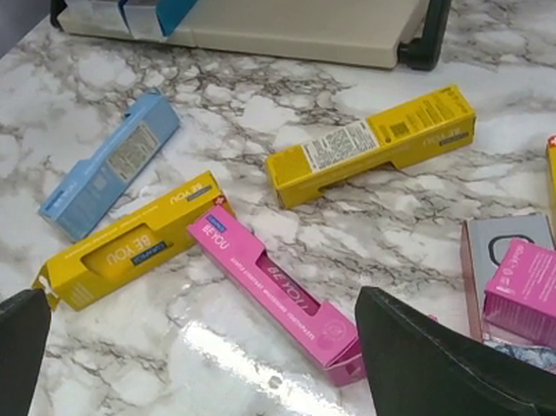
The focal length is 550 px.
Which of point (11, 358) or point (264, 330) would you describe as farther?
point (264, 330)

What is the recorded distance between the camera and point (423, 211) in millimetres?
422

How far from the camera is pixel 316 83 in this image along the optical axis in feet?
1.759

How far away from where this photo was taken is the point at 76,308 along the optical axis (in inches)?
17.40

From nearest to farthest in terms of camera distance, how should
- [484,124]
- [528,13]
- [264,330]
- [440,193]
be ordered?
1. [264,330]
2. [440,193]
3. [484,124]
4. [528,13]

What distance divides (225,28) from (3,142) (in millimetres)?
295

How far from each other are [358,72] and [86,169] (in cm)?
27.1

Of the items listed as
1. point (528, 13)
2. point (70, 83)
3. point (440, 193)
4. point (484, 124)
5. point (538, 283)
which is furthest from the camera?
point (70, 83)

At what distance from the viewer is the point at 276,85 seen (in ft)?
1.806

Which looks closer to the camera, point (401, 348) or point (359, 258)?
point (401, 348)

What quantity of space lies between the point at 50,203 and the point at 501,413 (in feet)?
1.540

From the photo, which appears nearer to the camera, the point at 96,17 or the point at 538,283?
the point at 538,283

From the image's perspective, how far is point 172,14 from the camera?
1.964 ft

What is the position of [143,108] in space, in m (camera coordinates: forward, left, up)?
(0.516, 0.129, 0.095)

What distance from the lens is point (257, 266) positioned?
0.383 meters

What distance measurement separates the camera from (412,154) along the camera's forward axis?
0.438 metres

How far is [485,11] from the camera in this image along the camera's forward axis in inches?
21.11

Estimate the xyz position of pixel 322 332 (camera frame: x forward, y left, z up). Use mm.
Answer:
(343, -27, -78)

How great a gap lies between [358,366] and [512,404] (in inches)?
11.09

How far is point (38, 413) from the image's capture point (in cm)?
39.8

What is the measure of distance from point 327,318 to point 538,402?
278 mm

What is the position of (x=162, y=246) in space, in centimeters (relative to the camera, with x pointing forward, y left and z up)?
(44.4, 9.6, -3.2)

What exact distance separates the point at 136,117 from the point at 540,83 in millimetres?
349
